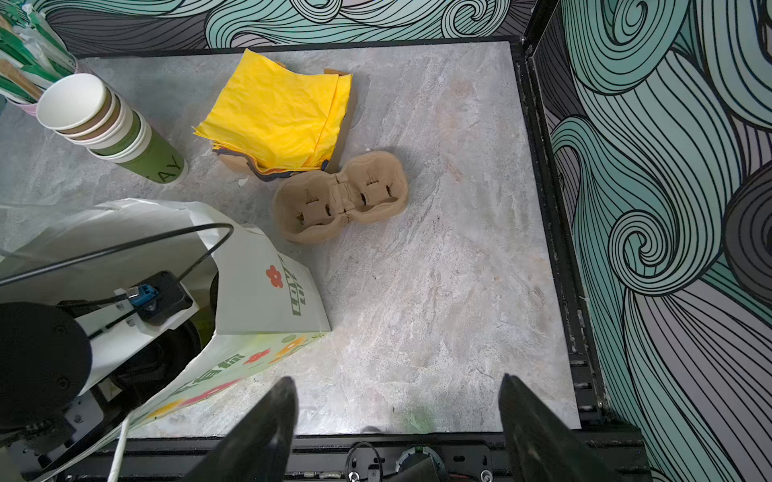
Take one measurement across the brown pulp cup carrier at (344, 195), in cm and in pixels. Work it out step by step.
Actual size ≈ 22.0 cm
Endpoints: (275, 219), (405, 176)
Apparent size = √((405 − 275)² + (219 − 176)²) = 137 px
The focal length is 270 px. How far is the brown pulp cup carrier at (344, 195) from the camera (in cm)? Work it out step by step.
Depth = focal length × actual size / apparent size = 270 × 22.0 / 137 = 43.4 cm
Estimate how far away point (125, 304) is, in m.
0.203
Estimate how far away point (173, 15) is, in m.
0.591
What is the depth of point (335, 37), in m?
0.640
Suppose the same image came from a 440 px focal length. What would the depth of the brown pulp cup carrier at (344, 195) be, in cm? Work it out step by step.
Depth = focal length × actual size / apparent size = 440 × 22.0 / 137 = 70.7 cm
